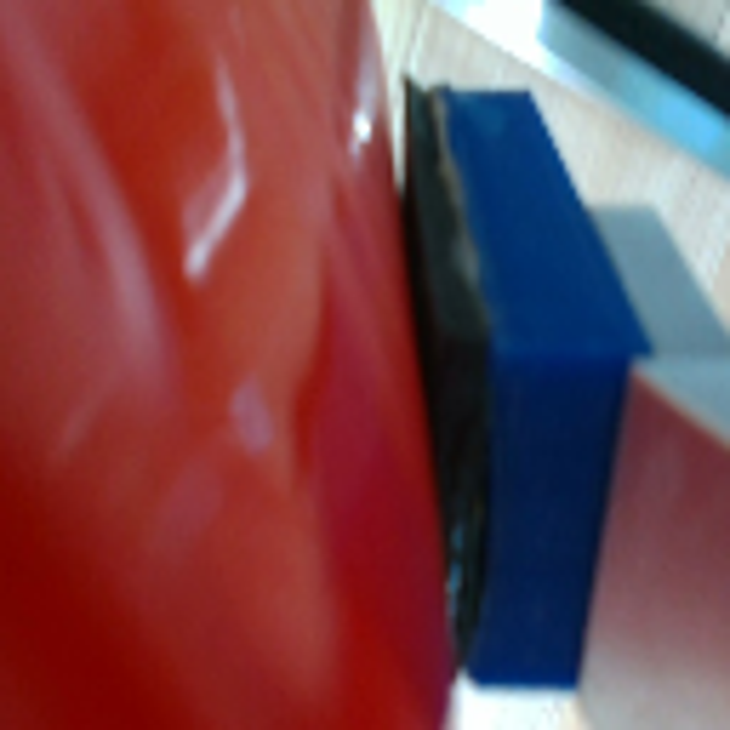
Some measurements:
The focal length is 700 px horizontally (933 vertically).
> From this vantage point, how far off is point (x=692, y=196)?
Maybe 33.7 cm.
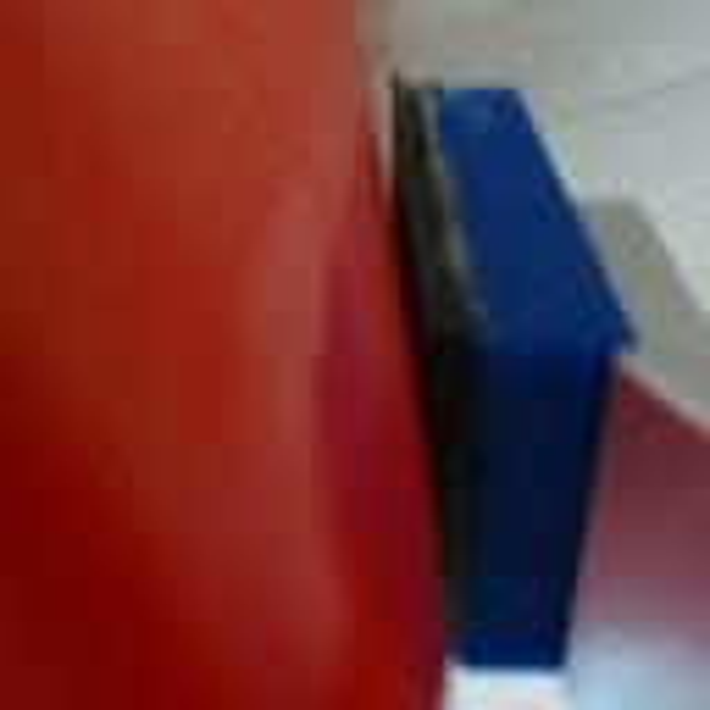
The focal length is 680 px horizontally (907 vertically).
> From this vantage point, how far off is point (x=551, y=41)?
Maybe 9.4 cm.
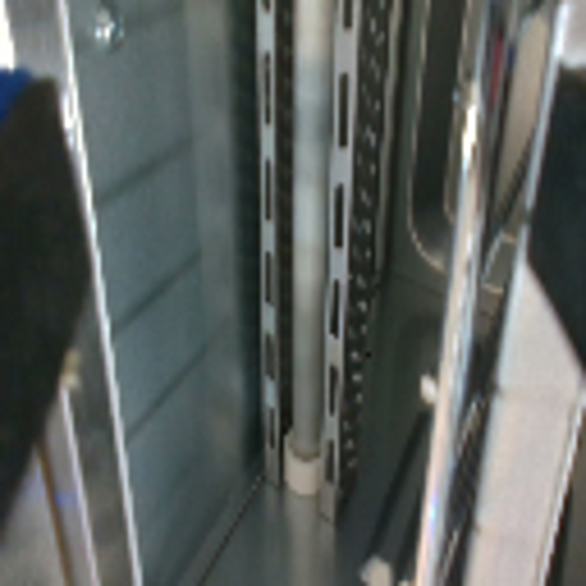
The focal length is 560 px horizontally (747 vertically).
> From this vantage point, how far off is point (x=313, y=368)?
Maybe 18.6 cm.
